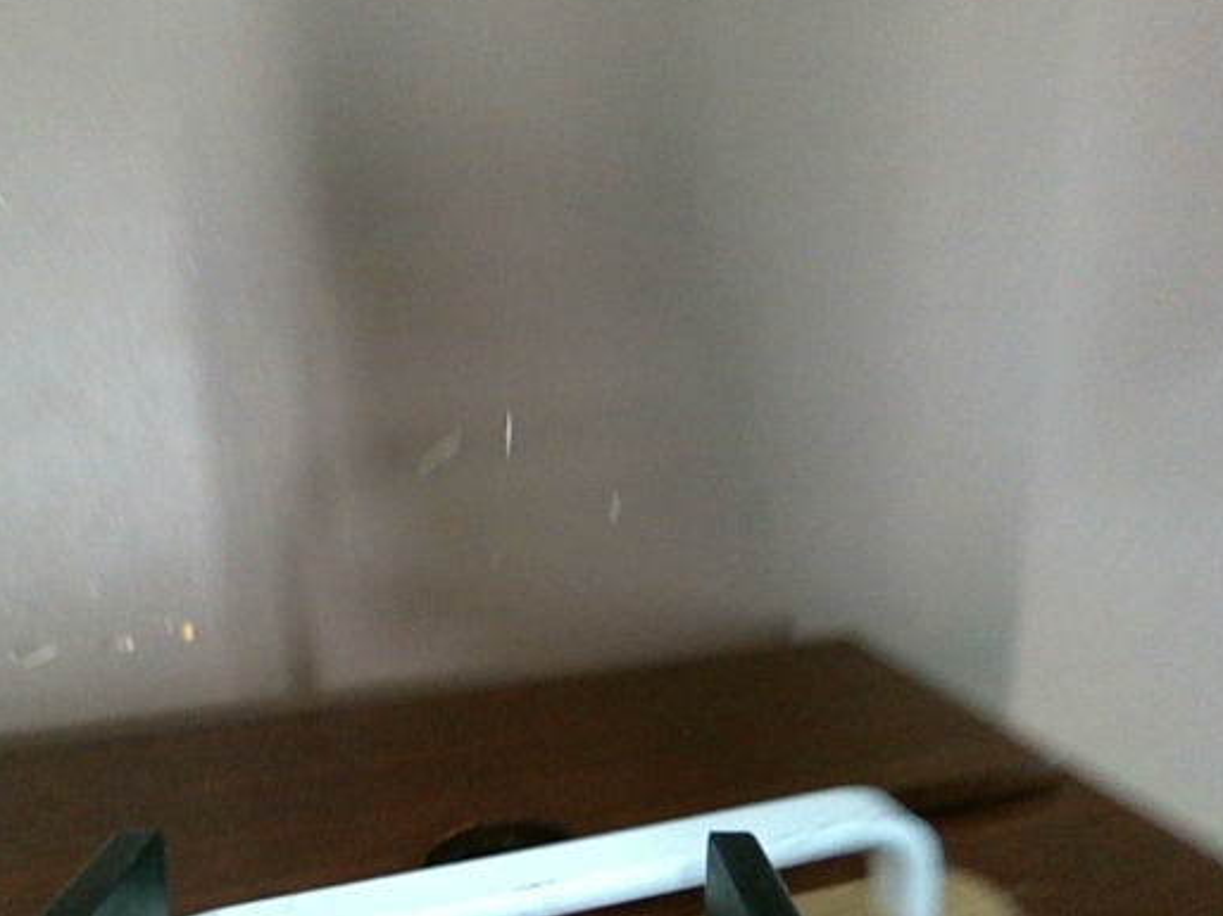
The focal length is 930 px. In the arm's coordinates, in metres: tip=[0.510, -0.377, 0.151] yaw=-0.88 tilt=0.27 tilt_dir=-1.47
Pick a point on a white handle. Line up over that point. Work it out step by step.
White handle: at (536, 881)
Going straight down, the gripper lands at: (360, 587)
Offset right in the picture ≈ 0.019 m
Offset up in the picture ≈ -0.010 m
Picture right, in the arm's axes = (cos(yaw), sin(yaw)) = (cos(-0.88), sin(-0.88)) = (0.637, -0.771)
Picture up, in the arm's axes = (-sin(yaw), cos(yaw)) = (0.771, 0.637)
Move = offset right × picture right + offset up × picture up = 0.019 × (0.637, -0.771) + (-0.010) × (0.771, 0.637) = (0.004, -0.021) m
Goal = tip + move = (0.510, -0.377) + (0.004, -0.021) = (0.514, -0.398) m
Distance to move = √(0.004² + (-0.021)²) = 0.021 m
Already lined up (within 0.02 m)? 0.021 ≥ 0.02, so no
